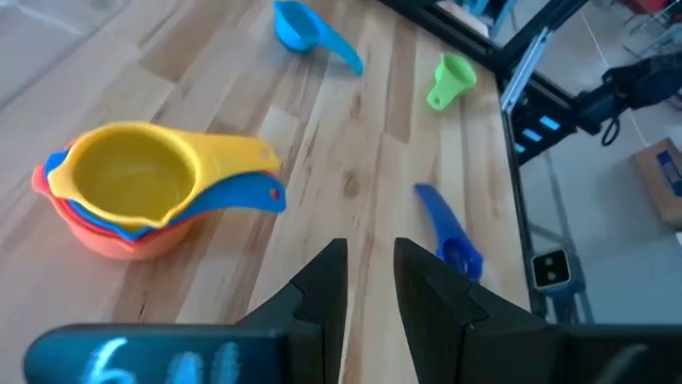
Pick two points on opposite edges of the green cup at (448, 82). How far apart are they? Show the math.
Physical size ≈ 5.3 cm
Edge pixels: (437, 67), (458, 95)
Size in the image = sqrt((458 - 437)^2 + (95 - 67)^2) = 35 px
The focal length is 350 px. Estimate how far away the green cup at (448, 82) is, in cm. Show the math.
Distance from the camera = focal length * physical size / size in the image = 350 * 5.3 / 35 = 53.0 cm
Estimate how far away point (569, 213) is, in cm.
233.6
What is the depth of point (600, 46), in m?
4.023
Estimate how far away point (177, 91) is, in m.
0.327
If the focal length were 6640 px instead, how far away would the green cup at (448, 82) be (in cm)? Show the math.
Distance from the camera = focal length * physical size / size in the image = 6640 * 5.3 / 35 = 1005.5 cm
